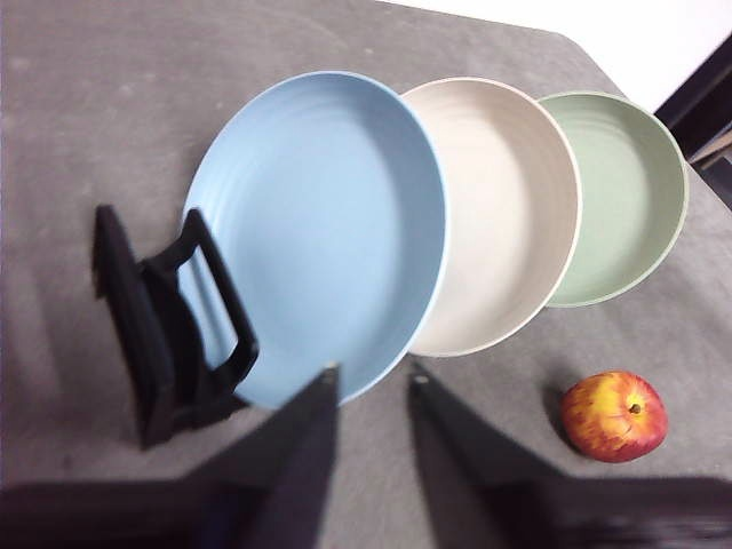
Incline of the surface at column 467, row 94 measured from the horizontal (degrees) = 87
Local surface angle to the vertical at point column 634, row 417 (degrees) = 59
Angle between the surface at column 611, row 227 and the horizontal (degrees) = 58
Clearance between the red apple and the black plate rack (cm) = 26.0
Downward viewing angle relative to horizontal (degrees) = 46
